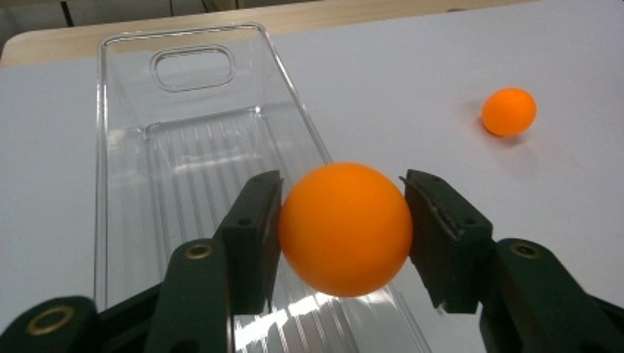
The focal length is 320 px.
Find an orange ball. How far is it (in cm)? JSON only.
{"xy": [509, 106], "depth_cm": 25.5}
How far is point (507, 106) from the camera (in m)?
0.256
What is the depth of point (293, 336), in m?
0.173
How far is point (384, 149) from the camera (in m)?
0.258
